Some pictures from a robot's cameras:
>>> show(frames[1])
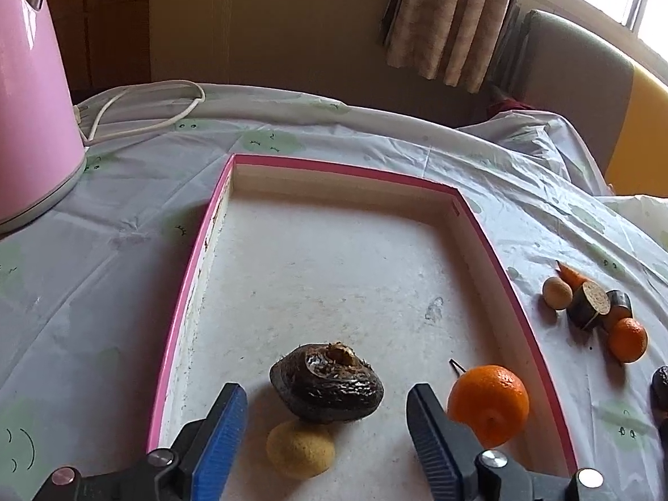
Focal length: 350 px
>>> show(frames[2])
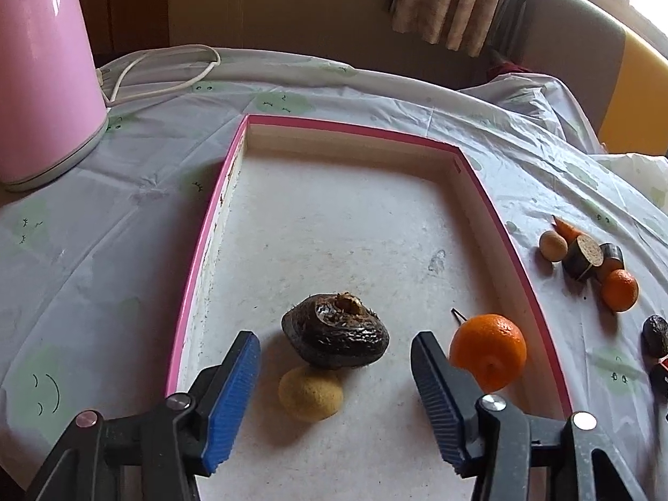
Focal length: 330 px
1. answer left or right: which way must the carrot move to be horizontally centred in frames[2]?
left
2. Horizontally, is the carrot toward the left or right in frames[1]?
right
